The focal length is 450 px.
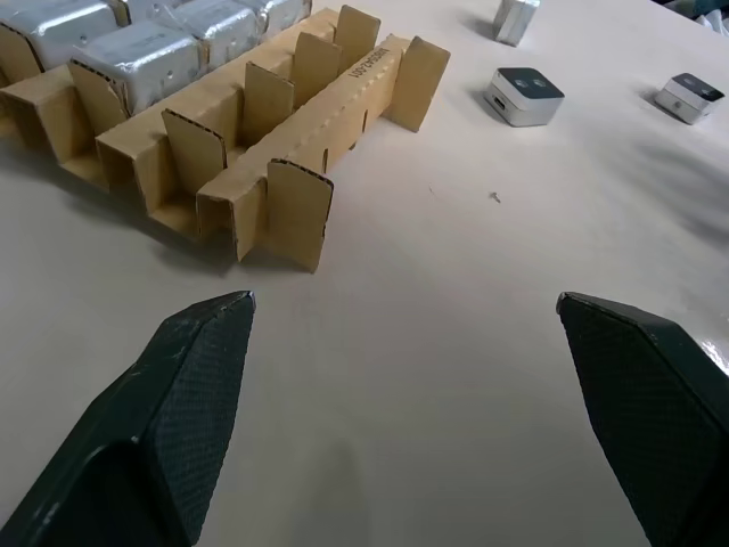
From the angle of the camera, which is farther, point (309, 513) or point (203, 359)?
point (309, 513)

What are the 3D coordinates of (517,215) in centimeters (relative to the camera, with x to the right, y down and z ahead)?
(8.1, -3.1, 24.3)

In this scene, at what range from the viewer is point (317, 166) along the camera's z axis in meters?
0.208

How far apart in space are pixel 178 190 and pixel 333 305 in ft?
0.265

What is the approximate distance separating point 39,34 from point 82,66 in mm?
22

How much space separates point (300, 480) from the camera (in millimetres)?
128

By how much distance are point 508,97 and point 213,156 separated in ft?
0.721

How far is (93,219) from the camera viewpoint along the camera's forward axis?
0.172 meters

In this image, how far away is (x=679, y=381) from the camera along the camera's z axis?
0.208 ft

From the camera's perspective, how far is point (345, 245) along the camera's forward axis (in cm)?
19.6

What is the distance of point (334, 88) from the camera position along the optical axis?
0.217 m

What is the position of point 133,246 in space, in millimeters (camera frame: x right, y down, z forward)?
(-87, -10, 168)

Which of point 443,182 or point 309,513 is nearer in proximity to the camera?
point 309,513

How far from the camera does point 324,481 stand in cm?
12.9

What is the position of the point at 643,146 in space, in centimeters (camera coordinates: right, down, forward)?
(20.6, -9.4, 33.4)

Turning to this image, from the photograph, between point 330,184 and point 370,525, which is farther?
point 330,184

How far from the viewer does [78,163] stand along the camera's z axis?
0.602 feet

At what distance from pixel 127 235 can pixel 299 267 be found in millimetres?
66

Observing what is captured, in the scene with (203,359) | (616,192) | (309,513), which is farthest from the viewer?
(616,192)

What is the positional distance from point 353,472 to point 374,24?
239 mm

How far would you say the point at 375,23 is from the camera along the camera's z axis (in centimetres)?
25.9

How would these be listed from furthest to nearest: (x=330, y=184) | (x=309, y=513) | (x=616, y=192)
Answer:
1. (x=616, y=192)
2. (x=330, y=184)
3. (x=309, y=513)
